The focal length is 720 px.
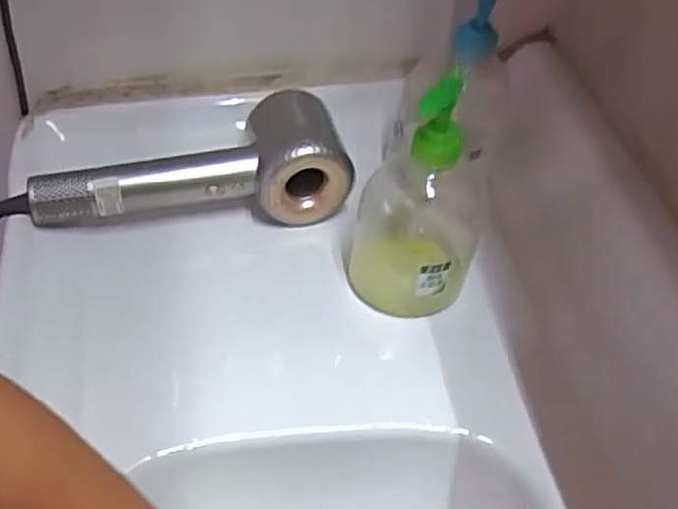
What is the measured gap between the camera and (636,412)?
0.69m

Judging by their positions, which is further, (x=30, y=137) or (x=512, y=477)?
(x=30, y=137)

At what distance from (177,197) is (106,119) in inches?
5.47

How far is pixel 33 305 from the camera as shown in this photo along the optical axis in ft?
2.11

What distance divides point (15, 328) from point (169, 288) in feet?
0.52

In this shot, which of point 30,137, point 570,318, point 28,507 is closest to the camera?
point 28,507

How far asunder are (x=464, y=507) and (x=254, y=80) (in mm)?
419

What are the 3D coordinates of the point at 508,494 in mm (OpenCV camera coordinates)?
(108, 159, 482)

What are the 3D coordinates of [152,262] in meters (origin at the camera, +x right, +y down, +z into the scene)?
(-0.167, 0.008, 0.629)

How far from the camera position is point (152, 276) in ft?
2.09

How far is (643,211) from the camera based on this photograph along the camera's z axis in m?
0.63

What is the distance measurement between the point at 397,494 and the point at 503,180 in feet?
0.94

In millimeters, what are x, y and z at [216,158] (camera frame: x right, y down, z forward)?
(-100, -73, 581)

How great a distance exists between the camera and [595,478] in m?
0.71

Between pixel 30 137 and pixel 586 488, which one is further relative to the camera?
pixel 586 488

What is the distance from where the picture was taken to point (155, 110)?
0.67 m

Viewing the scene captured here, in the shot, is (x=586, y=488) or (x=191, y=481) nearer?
(x=191, y=481)

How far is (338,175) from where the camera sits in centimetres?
58.9

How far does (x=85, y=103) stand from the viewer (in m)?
0.68

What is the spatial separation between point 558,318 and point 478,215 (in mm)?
202

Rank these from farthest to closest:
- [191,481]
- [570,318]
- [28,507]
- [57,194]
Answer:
[570,318]
[57,194]
[191,481]
[28,507]

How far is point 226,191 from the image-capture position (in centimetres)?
58.6
